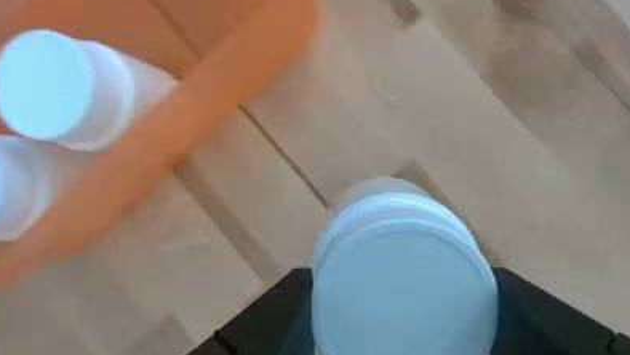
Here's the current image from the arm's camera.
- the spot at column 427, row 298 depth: 3.6 inches.
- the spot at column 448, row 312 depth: 3.6 inches.
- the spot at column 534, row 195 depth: 8.5 inches.
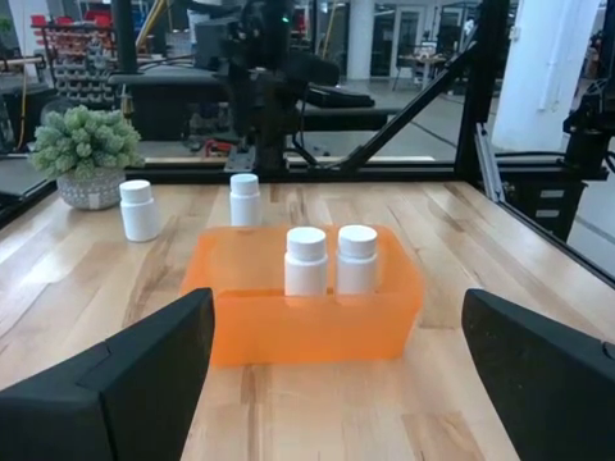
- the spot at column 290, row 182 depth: 29.9 inches.
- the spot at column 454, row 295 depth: 17.5 inches.
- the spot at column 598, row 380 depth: 2.5 inches.
